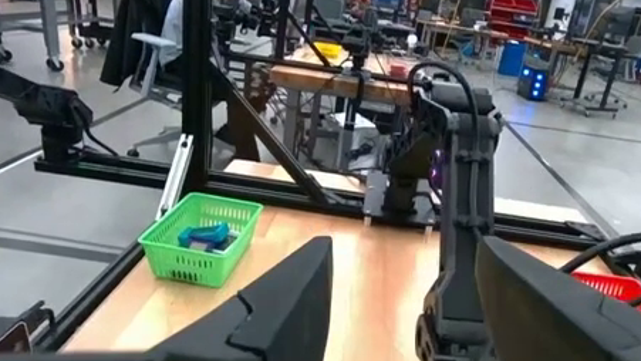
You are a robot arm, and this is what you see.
Relative to the camera, pixel (125, 56) sits at a depth of 9.0 feet.
The z-distance from the camera to pixel (134, 289) is 1.9 feet.
The depth of pixel (542, 134) is 14.2 feet.
In camera coordinates, pixel (628, 192) has a depth of 10.7 feet.
The distance from the camera to pixel (73, 203) is 8.0 feet.
Relative to the camera, pixel (24, 64) sits at a depth of 14.2 feet.
From the lens, pixel (553, 240) is about 2.5 feet away.
The 3D distance between pixel (134, 289) and pixel (628, 192) comes to 12.1 feet.
